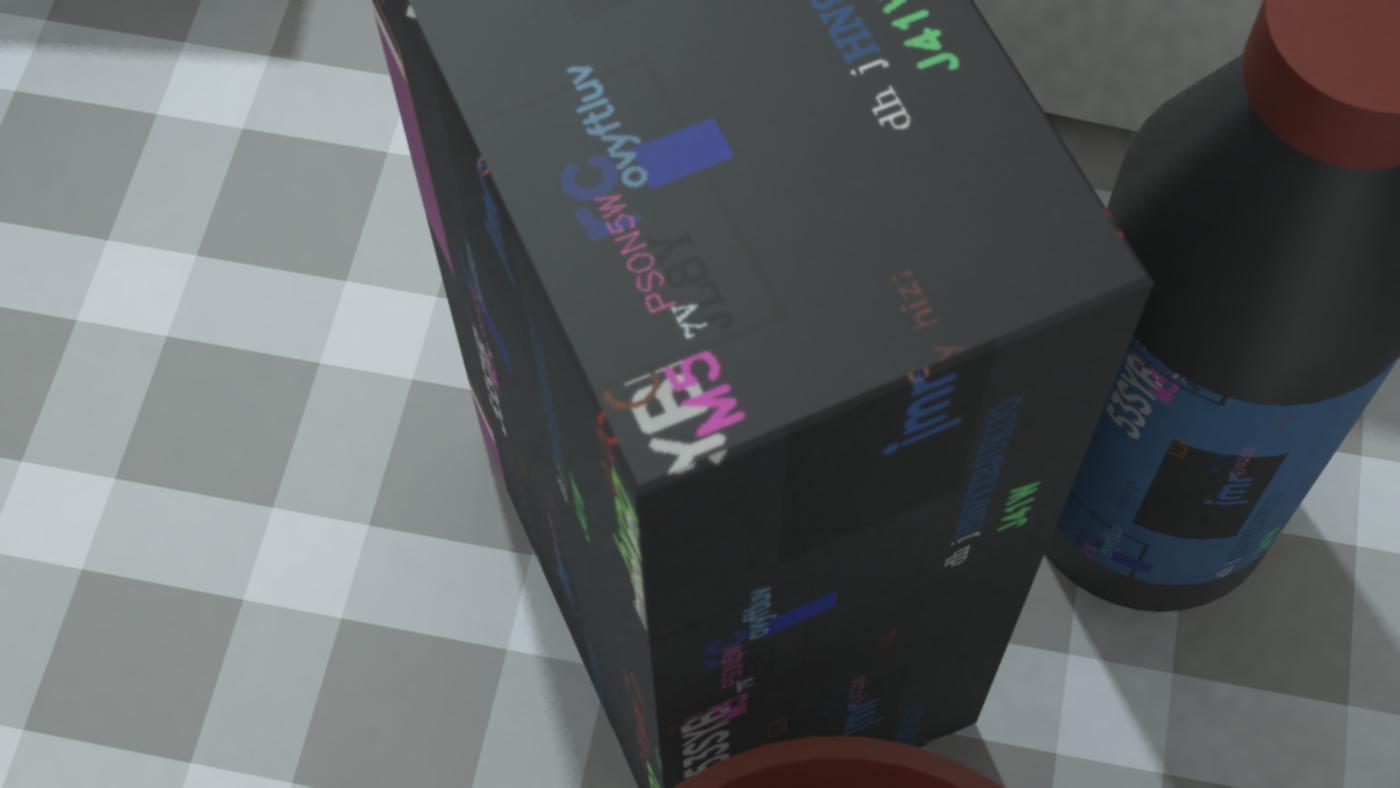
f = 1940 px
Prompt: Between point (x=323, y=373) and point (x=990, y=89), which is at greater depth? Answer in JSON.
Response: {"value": "point (x=323, y=373)"}

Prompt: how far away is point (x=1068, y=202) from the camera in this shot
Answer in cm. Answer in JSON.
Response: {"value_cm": 22.2}

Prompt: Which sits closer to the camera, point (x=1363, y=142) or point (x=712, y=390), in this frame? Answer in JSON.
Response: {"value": "point (x=712, y=390)"}

